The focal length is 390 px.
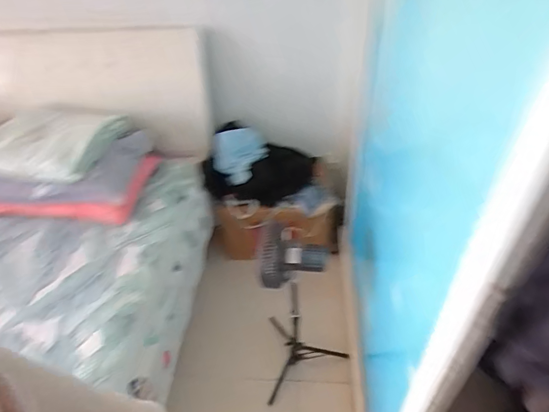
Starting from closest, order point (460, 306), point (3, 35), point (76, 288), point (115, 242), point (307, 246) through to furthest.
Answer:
1. point (460, 306)
2. point (307, 246)
3. point (76, 288)
4. point (115, 242)
5. point (3, 35)

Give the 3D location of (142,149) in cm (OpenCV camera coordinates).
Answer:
(-54.0, -23.2, 157.9)

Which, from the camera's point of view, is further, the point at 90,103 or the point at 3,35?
the point at 90,103

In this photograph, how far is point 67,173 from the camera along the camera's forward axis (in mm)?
1446

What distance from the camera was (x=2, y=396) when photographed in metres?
0.22

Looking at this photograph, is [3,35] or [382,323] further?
[3,35]

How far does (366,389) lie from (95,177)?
4.135 ft

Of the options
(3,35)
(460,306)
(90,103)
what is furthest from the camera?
(90,103)

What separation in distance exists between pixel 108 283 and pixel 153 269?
0.15 meters

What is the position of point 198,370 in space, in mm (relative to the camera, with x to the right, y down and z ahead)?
(-280, 606, 1421)

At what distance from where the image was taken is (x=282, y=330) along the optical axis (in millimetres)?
1484

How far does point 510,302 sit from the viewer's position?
0.37 m

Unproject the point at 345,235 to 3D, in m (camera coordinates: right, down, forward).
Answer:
(0.319, 0.132, 1.733)

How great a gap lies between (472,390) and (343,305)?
33.22 inches

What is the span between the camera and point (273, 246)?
1.09 metres

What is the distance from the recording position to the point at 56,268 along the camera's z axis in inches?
55.26

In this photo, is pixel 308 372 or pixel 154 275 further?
pixel 308 372

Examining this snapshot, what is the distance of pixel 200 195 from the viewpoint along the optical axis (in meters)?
1.62

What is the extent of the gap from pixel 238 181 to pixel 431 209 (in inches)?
31.12

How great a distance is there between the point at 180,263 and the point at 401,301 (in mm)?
823

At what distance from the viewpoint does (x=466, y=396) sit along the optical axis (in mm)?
789

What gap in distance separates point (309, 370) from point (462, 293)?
117.5 centimetres

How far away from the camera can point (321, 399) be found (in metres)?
1.42
